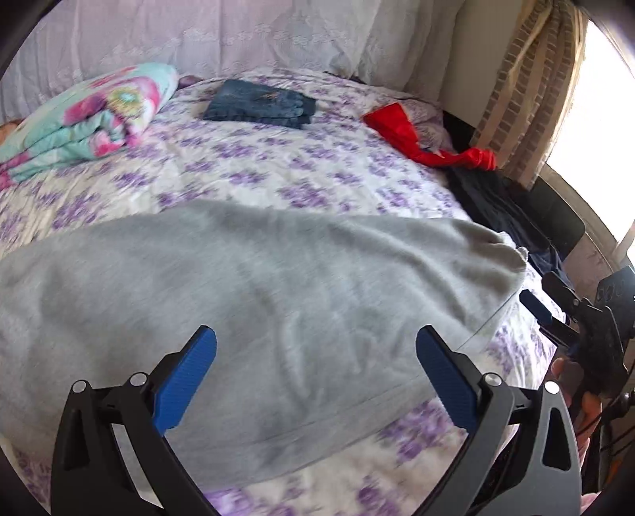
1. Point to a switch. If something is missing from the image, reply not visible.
not visible
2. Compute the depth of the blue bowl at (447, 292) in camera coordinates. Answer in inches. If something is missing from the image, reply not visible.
not visible
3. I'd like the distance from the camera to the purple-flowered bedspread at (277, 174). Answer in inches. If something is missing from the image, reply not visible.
13.4 in
